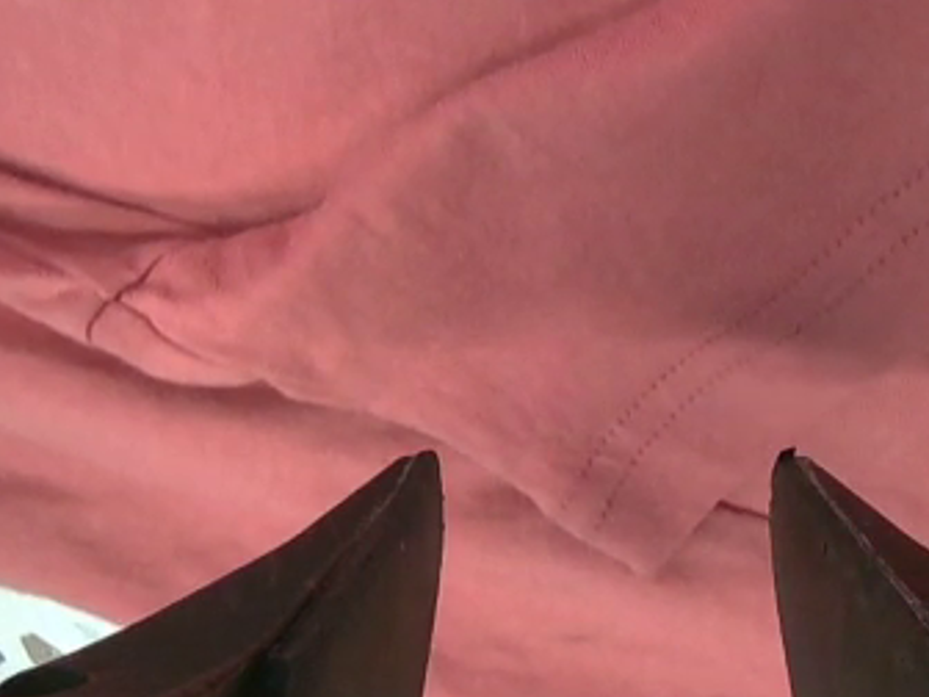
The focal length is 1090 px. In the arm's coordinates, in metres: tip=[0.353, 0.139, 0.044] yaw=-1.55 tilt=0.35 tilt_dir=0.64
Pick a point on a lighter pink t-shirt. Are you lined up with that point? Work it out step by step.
Lighter pink t-shirt: at (606, 87)
Spot straight below the gripper: (647, 354)
Offset right in the picture: about -0.006 m
Offset up in the picture: about 0.045 m
Picture right, in the arm's axes = (cos(yaw), sin(yaw)) = (cos(-1.55), sin(-1.55)) = (0.021, -1.000)
Picture up, in the arm's axes = (-sin(yaw), cos(yaw)) = (1.000, 0.021)
Move = offset right * picture right + offset up * picture up = -0.006 * (0.021, -1.000) + 0.045 * (1.000, 0.021) = (0.045, 0.007) m
Target = tip + move = (0.353, 0.139) + (0.045, 0.007) = (0.398, 0.146) m
Distance to move = sqrt(0.045^2 + 0.007^2) = 0.046 m
Lined up (within 0.02 m)? 0.046 >= 0.02, so no
